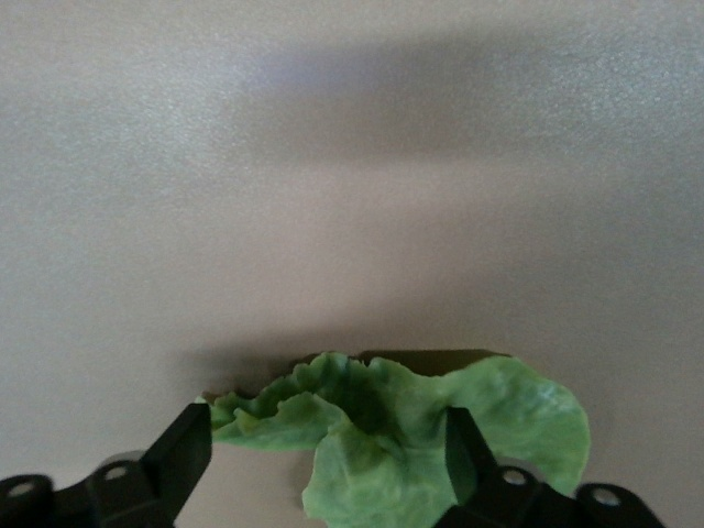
<question>Check: the lettuce @ <386, 435> lies to the left of the end effector? True or false?</question>
<answer>false</answer>
